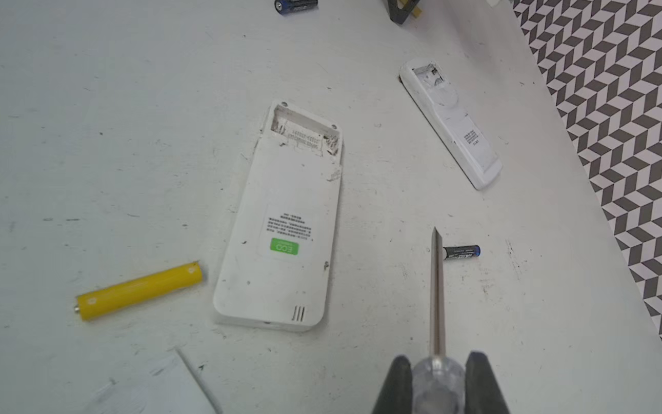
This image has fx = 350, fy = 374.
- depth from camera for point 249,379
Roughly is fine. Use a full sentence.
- Looking through the camera, point 249,379 is about 19 cm away.
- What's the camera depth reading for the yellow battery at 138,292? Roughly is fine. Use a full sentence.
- The camera is separated from the yellow battery at 138,292 by 19 cm.
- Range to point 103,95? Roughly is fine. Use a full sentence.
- The camera sees point 103,95 at a depth of 23 cm.
